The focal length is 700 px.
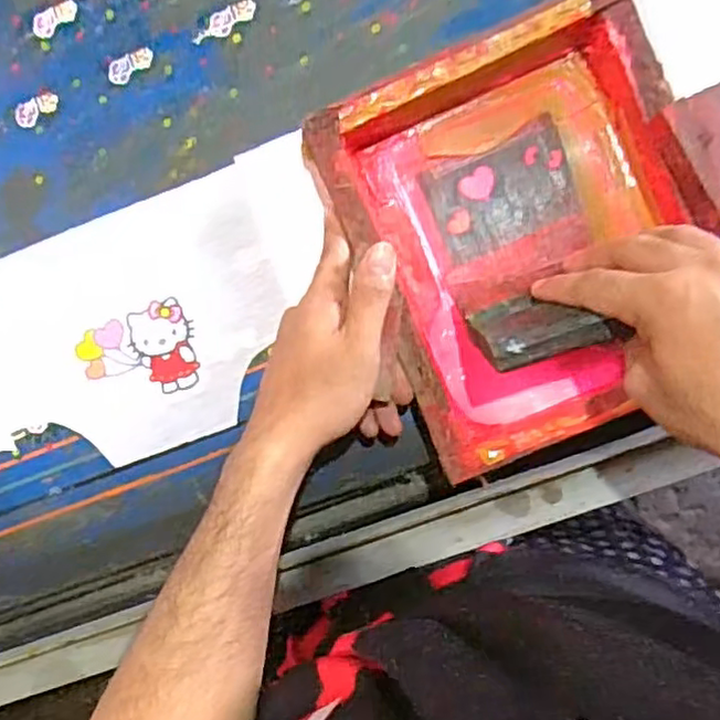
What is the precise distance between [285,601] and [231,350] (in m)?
0.181

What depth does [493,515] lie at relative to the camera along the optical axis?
0.484 metres

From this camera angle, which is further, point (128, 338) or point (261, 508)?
point (128, 338)

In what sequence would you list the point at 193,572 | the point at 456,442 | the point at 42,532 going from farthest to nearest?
the point at 42,532, the point at 456,442, the point at 193,572

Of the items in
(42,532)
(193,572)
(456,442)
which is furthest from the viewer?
(42,532)

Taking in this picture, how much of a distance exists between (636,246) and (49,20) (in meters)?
0.423

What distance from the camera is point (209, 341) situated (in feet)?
1.607

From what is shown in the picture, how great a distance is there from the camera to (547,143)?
1.609 ft

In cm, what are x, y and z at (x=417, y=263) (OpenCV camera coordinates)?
(3.7, -6.2, 48.9)

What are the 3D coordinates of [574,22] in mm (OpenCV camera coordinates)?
(124, -195, 461)

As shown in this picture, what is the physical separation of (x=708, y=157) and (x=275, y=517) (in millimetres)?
316

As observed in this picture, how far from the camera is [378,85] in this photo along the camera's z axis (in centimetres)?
46.0

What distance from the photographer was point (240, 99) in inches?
19.67

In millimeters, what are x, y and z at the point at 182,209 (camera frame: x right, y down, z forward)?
(-124, -101, 492)

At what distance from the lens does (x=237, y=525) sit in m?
0.377

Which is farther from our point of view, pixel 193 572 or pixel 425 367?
pixel 425 367

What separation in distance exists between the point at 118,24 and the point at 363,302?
10.92 inches

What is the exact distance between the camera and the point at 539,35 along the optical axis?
17.90 inches

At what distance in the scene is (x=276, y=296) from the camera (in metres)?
0.491

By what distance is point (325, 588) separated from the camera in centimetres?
47.5

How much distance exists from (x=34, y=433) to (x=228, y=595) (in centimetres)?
22.6

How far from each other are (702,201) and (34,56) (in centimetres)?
45.0

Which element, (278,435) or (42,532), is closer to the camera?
(278,435)
